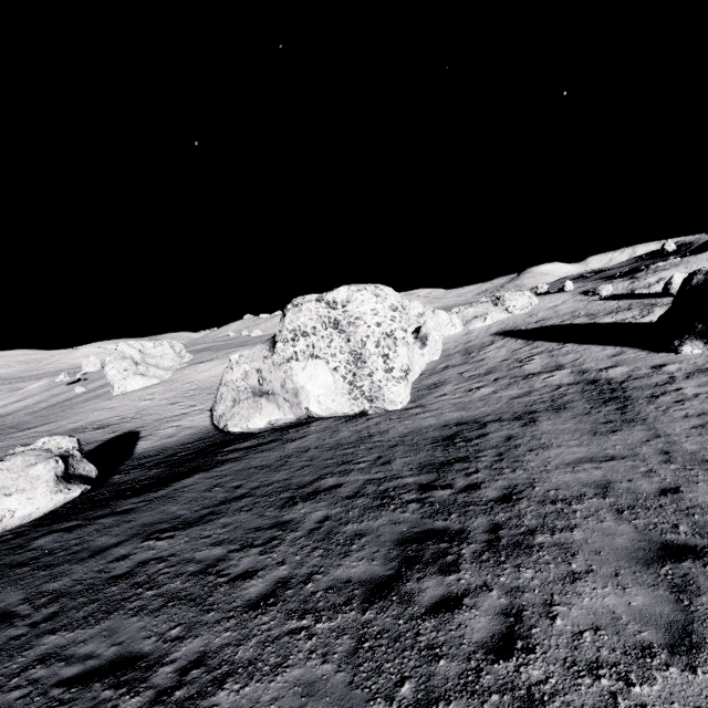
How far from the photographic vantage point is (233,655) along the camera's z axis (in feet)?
17.6

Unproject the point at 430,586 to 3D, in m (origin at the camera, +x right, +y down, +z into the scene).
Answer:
(1.32, 3.99, 6.06)

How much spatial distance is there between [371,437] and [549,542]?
949 cm

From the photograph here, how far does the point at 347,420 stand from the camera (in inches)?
779

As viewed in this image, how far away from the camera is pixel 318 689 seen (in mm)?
4578

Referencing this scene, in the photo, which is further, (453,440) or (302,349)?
(302,349)

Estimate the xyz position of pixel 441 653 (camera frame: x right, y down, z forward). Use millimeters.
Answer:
(1191, 4052, 4793)

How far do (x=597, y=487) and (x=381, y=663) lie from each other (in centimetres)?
650

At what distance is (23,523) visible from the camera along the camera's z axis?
525 inches

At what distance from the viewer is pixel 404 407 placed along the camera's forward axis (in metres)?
19.8

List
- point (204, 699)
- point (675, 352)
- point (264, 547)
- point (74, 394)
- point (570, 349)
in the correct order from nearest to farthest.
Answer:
point (204, 699), point (264, 547), point (675, 352), point (570, 349), point (74, 394)

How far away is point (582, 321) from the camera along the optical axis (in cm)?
2912

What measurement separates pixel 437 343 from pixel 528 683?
90.7 feet

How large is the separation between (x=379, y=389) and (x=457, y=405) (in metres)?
4.04

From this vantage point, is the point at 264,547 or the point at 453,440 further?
the point at 453,440

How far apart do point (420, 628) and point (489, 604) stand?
1142 millimetres

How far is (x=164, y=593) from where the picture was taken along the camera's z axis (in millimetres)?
7199

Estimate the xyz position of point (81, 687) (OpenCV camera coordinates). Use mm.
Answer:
(-4035, 4935, 5238)

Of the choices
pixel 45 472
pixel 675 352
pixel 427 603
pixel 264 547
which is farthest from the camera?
pixel 675 352

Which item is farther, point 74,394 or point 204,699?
point 74,394

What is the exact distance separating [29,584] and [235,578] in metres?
5.58

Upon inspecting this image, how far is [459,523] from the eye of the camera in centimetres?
780

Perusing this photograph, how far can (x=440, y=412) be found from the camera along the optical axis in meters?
17.4
